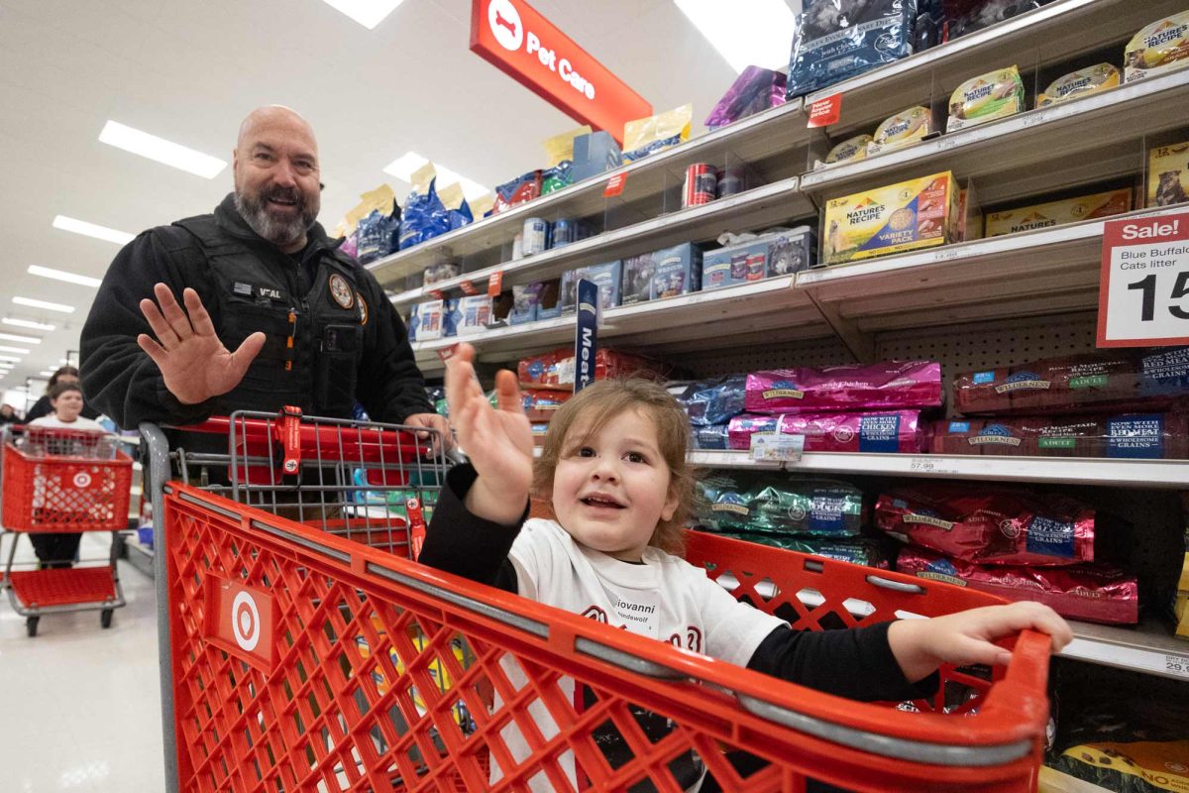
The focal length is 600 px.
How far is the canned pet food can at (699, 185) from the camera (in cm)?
208.0
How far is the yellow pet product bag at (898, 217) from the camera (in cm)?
157.5
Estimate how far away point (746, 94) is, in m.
2.084
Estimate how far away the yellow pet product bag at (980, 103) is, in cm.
151.7
